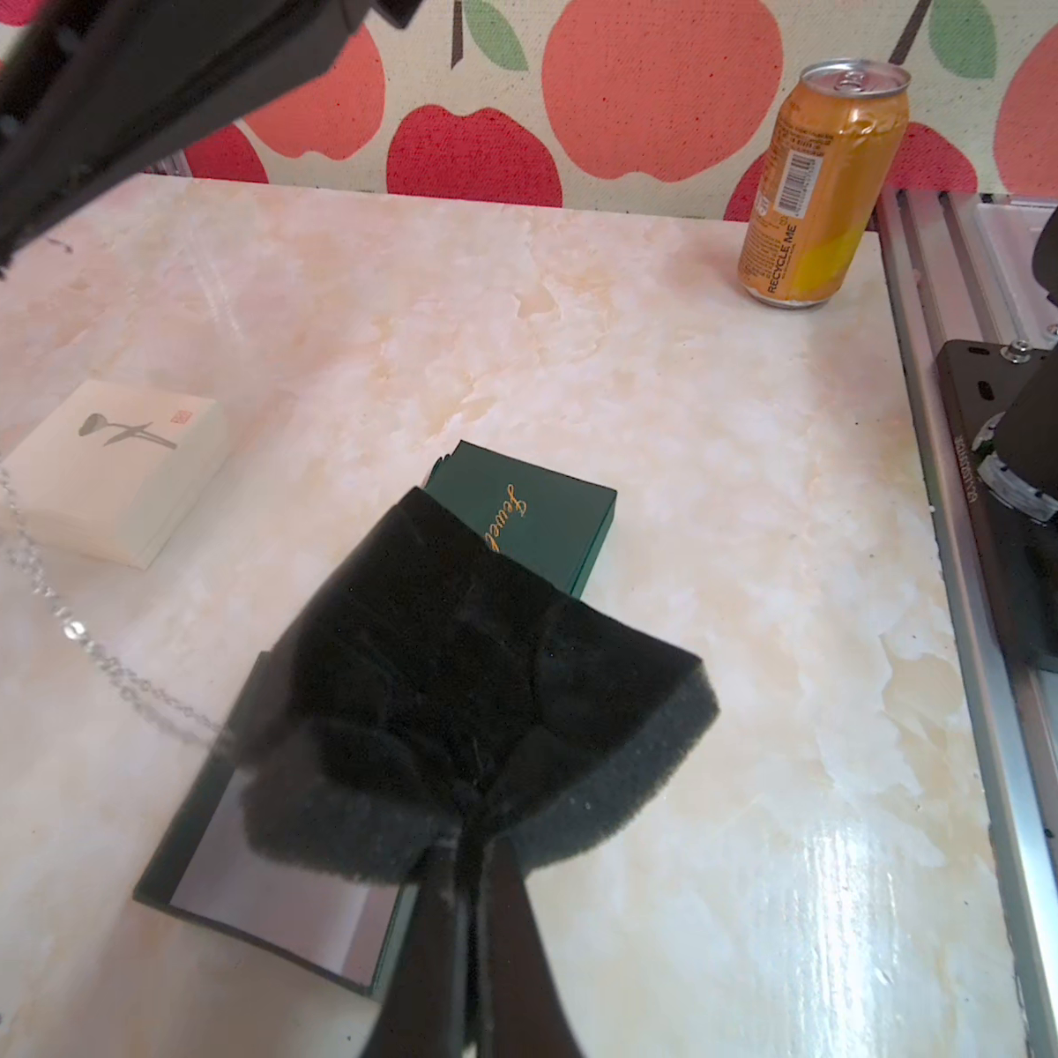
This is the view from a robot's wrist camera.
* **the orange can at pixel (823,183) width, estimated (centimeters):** 6.6
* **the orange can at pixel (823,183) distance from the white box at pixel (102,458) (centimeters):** 40.9
